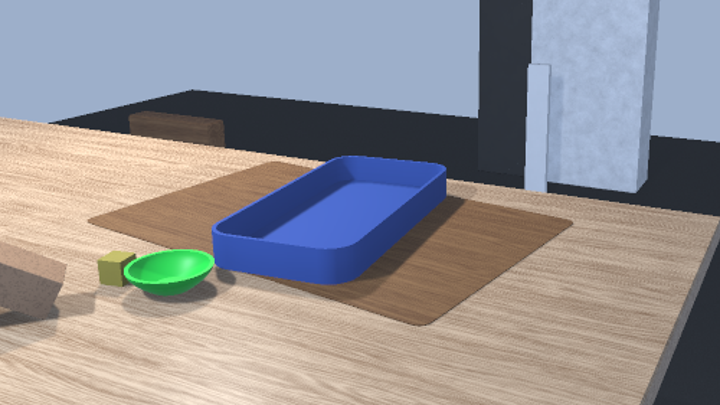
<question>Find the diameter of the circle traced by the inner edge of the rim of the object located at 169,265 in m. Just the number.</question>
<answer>0.079</answer>
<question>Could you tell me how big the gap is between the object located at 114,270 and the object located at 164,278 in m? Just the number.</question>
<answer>0.005</answer>
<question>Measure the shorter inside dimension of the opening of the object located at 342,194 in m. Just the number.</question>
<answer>0.162</answer>
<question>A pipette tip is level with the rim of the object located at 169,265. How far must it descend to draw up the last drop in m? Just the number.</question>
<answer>0.021</answer>
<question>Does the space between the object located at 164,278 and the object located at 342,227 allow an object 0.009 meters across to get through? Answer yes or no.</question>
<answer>yes</answer>
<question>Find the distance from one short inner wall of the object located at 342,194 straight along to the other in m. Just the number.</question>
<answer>0.329</answer>
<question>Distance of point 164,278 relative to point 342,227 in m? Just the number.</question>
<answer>0.222</answer>
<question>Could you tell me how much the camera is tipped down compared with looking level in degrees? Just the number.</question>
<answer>18</answer>
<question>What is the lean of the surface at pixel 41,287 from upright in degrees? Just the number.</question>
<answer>0</answer>
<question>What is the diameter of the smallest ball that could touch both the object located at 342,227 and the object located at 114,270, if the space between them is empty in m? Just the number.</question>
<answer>0.079</answer>
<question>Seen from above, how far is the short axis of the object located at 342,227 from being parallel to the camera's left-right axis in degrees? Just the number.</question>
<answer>26</answer>
